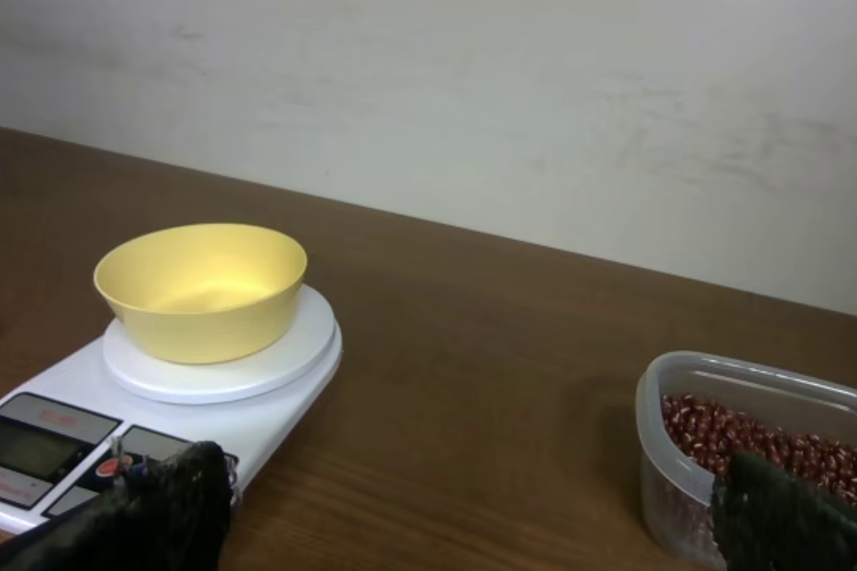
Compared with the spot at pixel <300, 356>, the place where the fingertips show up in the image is lower.
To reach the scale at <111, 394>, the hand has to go left.
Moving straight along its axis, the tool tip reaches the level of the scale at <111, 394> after 0.172 m.
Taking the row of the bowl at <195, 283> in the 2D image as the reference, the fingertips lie below it.
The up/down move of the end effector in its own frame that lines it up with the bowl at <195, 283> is 0.080 m down.
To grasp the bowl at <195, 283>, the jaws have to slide left.
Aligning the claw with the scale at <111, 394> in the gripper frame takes 0.217 m left and 0.111 m down.
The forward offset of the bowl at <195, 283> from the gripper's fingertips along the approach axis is 0.261 m.
